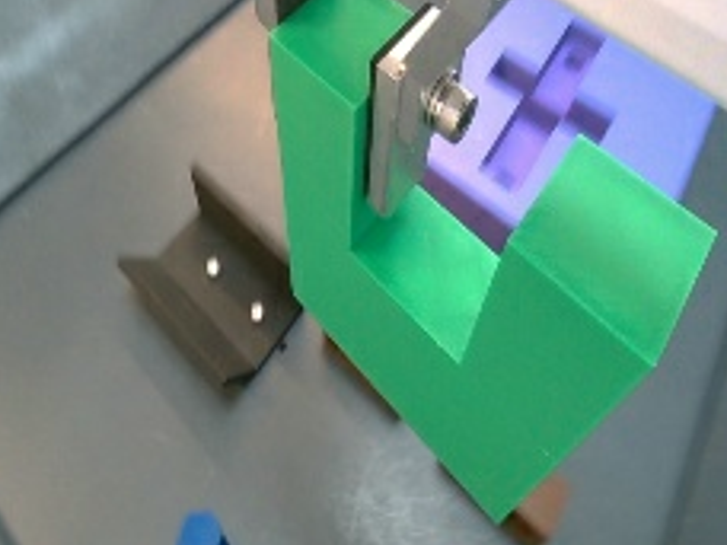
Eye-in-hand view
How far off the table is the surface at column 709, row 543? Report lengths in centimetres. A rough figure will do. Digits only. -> 2
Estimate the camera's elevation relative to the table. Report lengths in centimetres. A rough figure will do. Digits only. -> 36
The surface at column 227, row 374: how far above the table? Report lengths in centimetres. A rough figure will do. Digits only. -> 3
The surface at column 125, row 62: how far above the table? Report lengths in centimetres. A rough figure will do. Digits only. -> 2
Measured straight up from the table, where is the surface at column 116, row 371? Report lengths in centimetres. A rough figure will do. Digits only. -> 0
